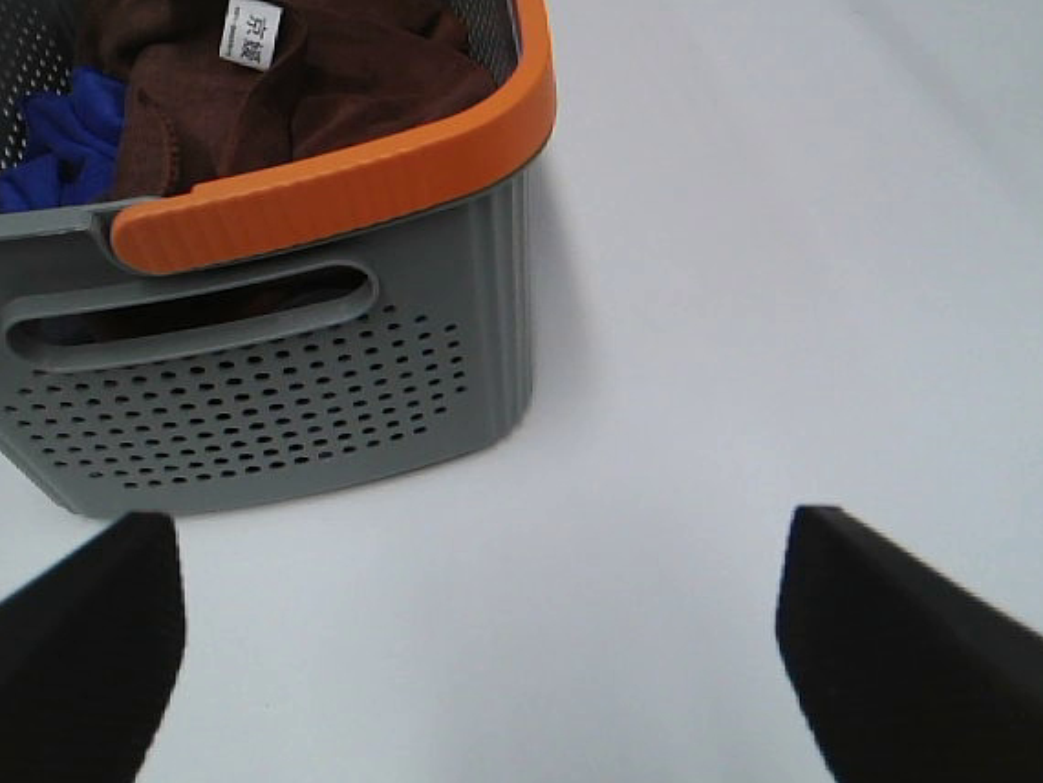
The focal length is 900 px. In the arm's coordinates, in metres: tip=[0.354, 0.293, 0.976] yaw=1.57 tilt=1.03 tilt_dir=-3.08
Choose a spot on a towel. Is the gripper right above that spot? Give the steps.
Towel: at (321, 88)
Spot straight below the gripper: below the image
Offset right in the image ~ -0.093 m
Offset up in the image ~ 0.334 m
Image right, in the arm's axes = (cos(yaw), sin(yaw)) = (cos(1.57), sin(1.57)) = (0.001, 1.000)
Image up, in the arm's axes = (-sin(yaw), cos(yaw)) = (-1.000, 0.001)
Move = offset right * image right + offset up * image up = -0.093 * (0.001, 1.000) + 0.334 * (-1.000, 0.001) = (-0.334, -0.093) m
Goal = tip + move = (0.354, 0.293) + (-0.334, -0.093) = (0.020, 0.200) m
Length of the move = sqrt((-0.334)**2 + (-0.093)**2) = 0.347 m
Lined up (within 0.02 m)? 0.347 >= 0.02, so no
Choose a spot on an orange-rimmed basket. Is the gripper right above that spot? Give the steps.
Orange-rimmed basket: at (355, 176)
Spot straight below the gripper: below the image
Offset right in the image ~ -0.040 m
Offset up in the image ~ 0.149 m
Image right, in the arm's axes = (cos(yaw), sin(yaw)) = (cos(1.57), sin(1.57)) = (0.001, 1.000)
Image up, in the arm's axes = (-sin(yaw), cos(yaw)) = (-1.000, 0.001)
Move = offset right * image right + offset up * image up = -0.040 * (0.001, 1.000) + 0.149 * (-1.000, 0.001) = (-0.149, -0.040) m
Goal = tip + move = (0.354, 0.293) + (-0.149, -0.040) = (0.205, 0.253) m
Length of the move = sqrt((-0.149)**2 + (-0.040)**2) = 0.154 m
Lined up (within 0.02 m)? 0.154 >= 0.02, so no
